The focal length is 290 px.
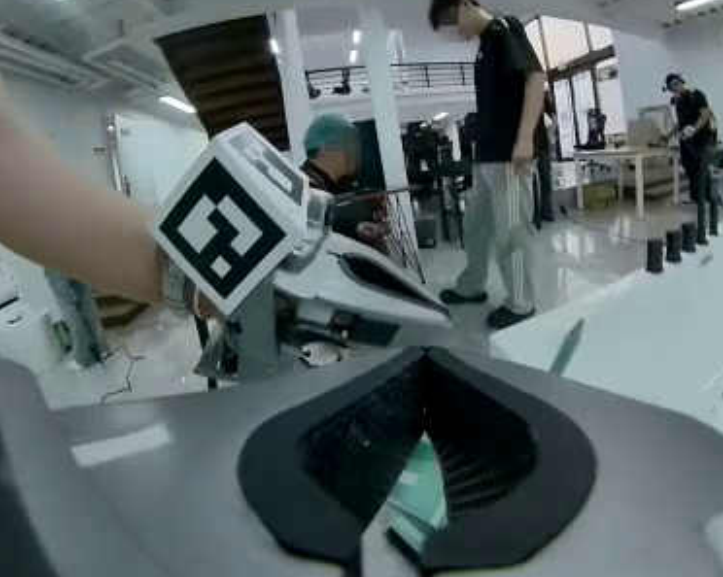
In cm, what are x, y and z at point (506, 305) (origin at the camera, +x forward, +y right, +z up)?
(135.6, 71.0, -11.2)

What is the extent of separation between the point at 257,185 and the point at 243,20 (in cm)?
360.9

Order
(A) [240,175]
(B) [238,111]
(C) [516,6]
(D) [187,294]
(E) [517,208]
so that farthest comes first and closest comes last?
(B) [238,111] → (C) [516,6] → (E) [517,208] → (D) [187,294] → (A) [240,175]

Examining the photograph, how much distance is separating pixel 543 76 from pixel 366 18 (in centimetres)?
223.0

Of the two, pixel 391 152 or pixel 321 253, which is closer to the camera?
pixel 321 253

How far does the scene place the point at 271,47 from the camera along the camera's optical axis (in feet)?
8.447

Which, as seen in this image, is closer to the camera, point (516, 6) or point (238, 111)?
point (516, 6)

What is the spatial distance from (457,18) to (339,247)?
4.467 feet

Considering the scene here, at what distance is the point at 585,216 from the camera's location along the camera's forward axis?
8.295 ft

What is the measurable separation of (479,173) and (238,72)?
3340 mm

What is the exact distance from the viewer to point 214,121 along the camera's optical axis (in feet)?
11.433

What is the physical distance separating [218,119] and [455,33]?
11.895 ft

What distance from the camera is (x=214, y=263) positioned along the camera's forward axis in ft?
0.509

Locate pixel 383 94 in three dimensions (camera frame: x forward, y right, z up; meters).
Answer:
(2.254, 0.134, 1.731)

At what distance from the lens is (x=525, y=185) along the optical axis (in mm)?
1039

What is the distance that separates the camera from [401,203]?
256.4cm

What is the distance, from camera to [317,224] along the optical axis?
0.199m

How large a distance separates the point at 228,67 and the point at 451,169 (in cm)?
285.8

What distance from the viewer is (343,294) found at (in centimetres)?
18.7

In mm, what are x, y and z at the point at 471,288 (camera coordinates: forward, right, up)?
(1622, 627, -16)

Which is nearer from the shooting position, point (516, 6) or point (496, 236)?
point (496, 236)

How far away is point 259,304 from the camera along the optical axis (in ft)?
0.552

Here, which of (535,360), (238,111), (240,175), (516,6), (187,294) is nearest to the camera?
(240,175)
